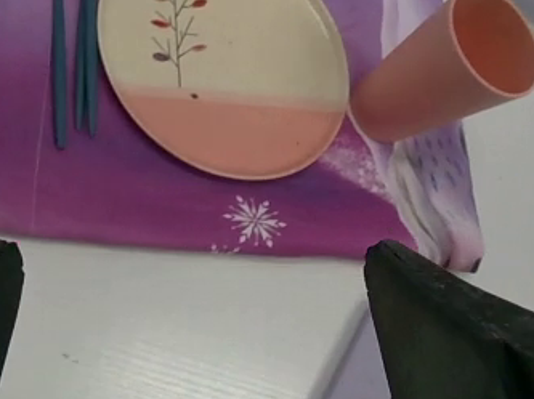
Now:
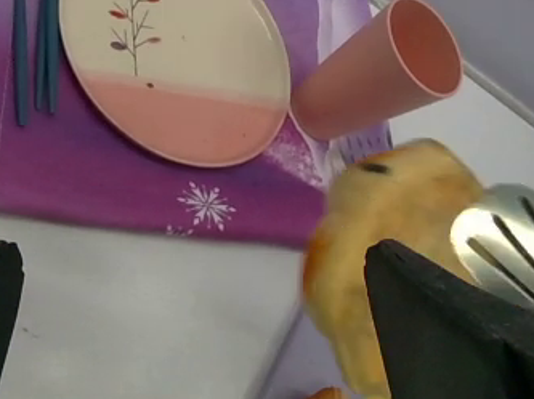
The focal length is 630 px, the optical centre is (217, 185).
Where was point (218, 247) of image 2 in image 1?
[268, 264]
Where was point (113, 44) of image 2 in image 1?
[155, 55]
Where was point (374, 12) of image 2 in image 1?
out of view
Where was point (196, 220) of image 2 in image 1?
[242, 237]
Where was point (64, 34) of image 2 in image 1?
[103, 48]
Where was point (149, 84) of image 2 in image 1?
[194, 94]
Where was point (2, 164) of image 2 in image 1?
[39, 188]
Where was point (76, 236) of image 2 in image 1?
[117, 257]
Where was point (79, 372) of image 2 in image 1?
[120, 397]
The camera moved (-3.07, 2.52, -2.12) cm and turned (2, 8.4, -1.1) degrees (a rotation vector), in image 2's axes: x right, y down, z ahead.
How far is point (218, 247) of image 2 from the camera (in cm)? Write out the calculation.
Same point in image 1: (268, 264)
Lens distortion: small
Corrected for the turn = (268, 264) rotated by (-2, -8.4, 1.1) degrees = (174, 286)
Disparity in x = 174 - 218 = -44 px
Pixels from centre = 174 - 217 = -43 px
Depth = (focal length · move right - pixels from centre · move ahead) / disparity = (630 · (-3.07) - (-43) · (-2.12)) / (-44) = (-1934.1 - 91.16) / (-44) = -2025.26 / (-44) = 46.0 cm
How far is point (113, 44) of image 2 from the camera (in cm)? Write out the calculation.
Same point in image 1: (155, 55)
Lens distortion: small
Corrected for the turn = (155, 55) rotated by (-2, -8.4, 1.1) degrees = (63, 73)
Disparity in x = 63 - 113 = -50 px
Pixels from centre = 63 - 217 = -154 px
Depth = (focal length · move right - pixels from centre · move ahead) / disparity = (630 · (-3.07) - (-154) · (-2.12)) / (-50) = (-1934.1 - 326.48) / (-50) = -2260.58 / (-50) = 45.2 cm
